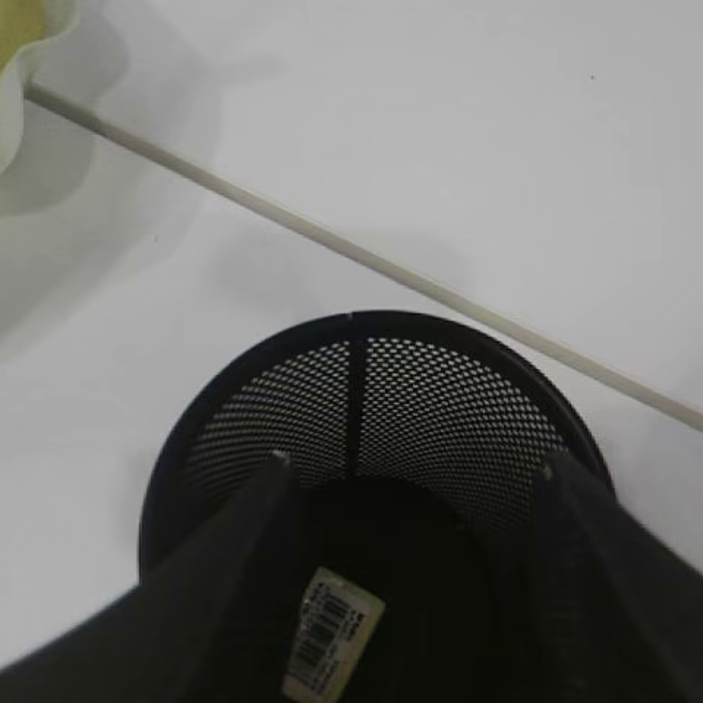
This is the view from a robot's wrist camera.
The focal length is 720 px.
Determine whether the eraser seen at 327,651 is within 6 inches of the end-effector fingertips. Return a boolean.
True
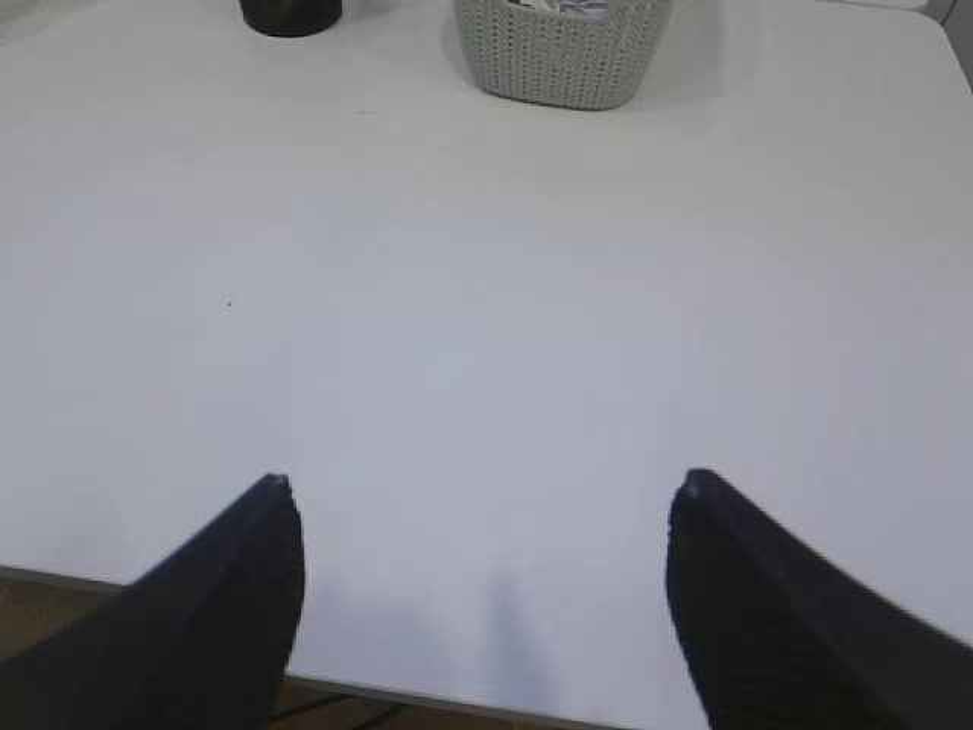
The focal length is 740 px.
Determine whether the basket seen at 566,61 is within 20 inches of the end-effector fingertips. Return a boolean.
True
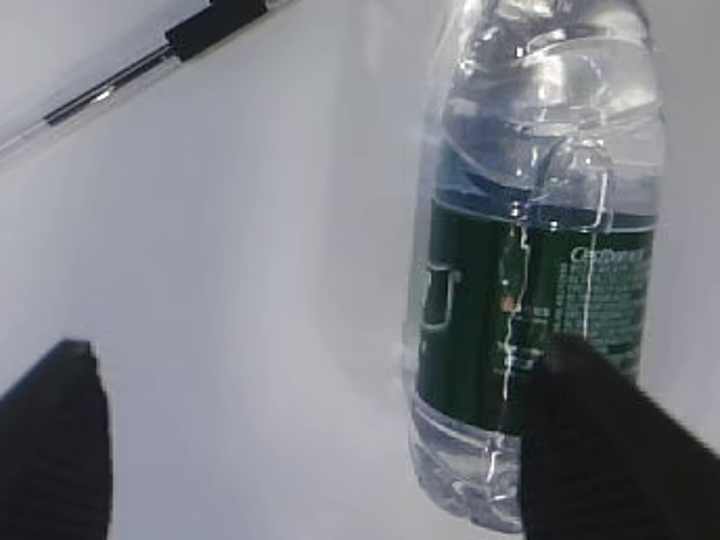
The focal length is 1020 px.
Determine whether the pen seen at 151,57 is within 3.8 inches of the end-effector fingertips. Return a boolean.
False
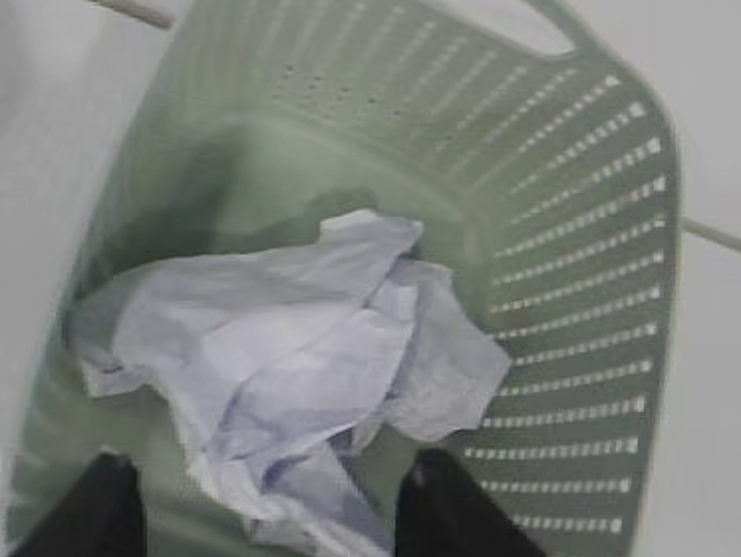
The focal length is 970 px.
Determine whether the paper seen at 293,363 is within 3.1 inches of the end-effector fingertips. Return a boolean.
False
